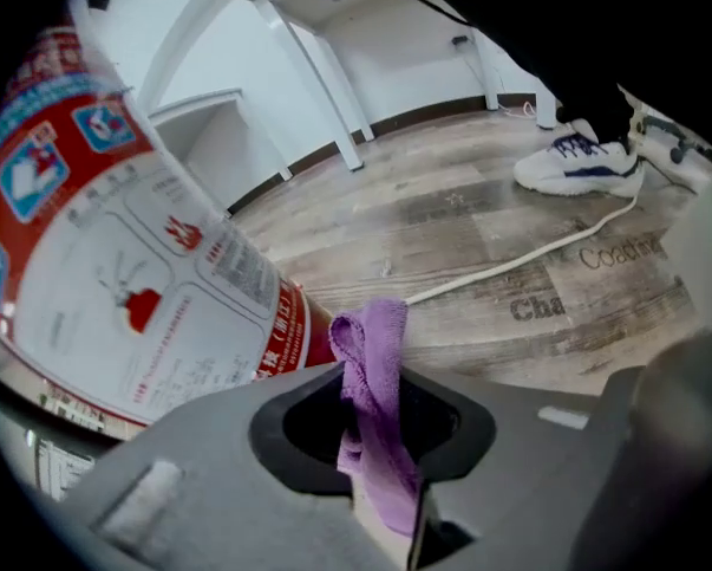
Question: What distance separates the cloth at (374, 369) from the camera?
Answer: 9.1 cm

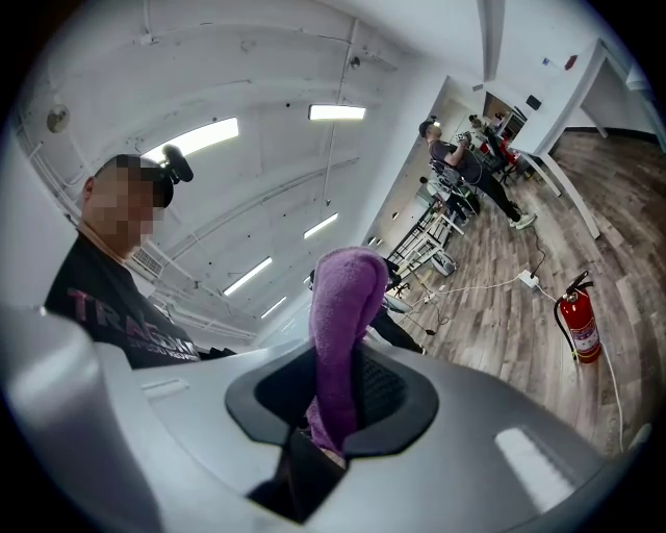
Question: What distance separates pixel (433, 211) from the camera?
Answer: 332.6 cm

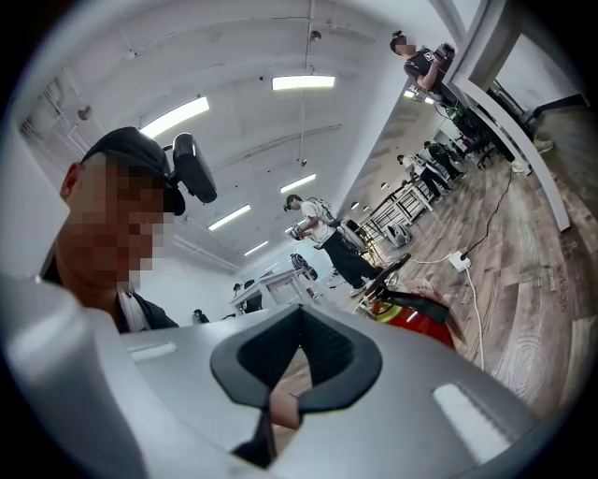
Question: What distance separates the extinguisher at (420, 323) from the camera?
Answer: 12.1 cm

